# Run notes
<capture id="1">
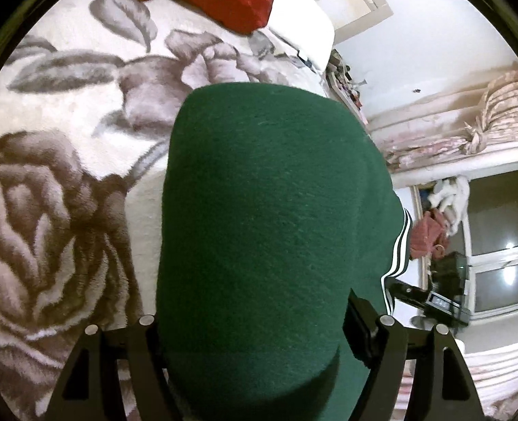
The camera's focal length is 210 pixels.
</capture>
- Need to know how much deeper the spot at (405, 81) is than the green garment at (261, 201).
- 990 mm
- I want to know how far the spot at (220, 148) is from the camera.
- 71 mm
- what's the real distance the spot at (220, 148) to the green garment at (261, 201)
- 24 mm
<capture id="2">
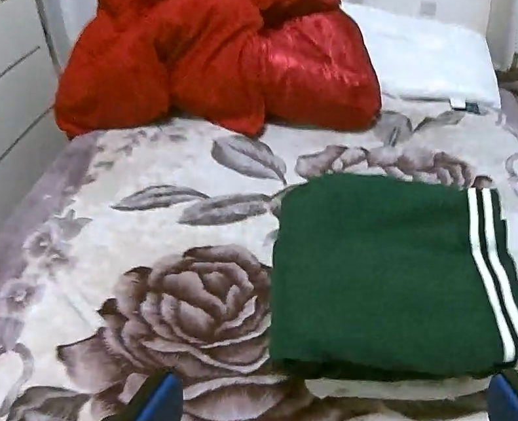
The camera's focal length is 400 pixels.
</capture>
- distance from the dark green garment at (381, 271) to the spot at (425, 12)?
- 1224 mm
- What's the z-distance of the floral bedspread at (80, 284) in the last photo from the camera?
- 718 mm
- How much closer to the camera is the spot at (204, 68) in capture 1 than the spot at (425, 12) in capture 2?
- 953 mm
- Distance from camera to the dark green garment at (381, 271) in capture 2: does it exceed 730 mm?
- No
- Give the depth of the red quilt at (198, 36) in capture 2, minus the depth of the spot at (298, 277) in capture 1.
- 924 mm
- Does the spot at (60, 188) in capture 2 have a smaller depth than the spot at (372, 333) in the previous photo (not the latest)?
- No
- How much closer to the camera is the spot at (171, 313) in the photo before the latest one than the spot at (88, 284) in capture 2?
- 646 mm
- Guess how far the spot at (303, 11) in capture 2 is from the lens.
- 1059 mm
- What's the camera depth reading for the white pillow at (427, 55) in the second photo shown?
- 1204 mm
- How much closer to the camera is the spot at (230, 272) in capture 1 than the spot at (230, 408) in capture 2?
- 444 mm
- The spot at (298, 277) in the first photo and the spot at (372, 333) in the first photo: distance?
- 46 mm
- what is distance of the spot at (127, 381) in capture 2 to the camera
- 549 mm
